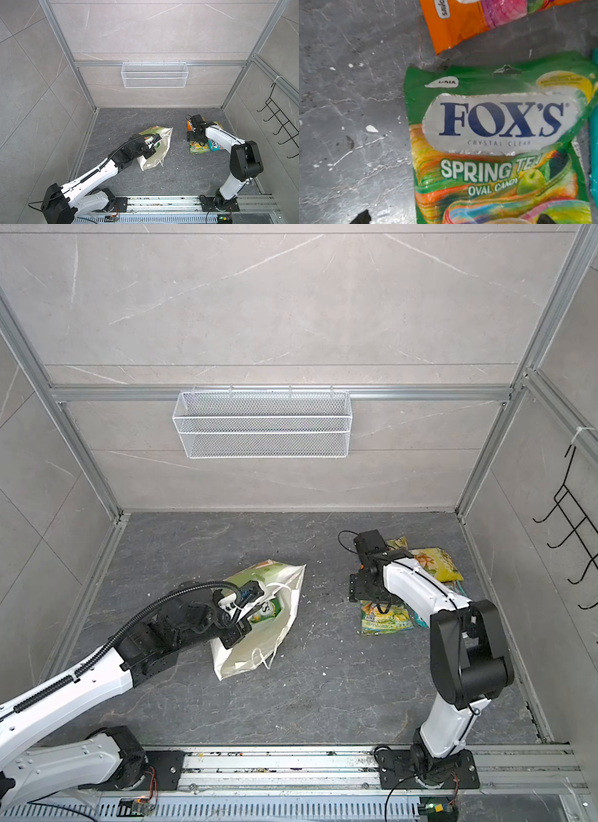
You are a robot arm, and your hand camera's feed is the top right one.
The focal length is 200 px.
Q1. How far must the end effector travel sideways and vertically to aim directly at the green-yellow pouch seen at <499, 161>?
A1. Right: 1.1 inches; up: 0.4 inches.

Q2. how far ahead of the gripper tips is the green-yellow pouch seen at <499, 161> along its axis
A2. About 1.2 inches.

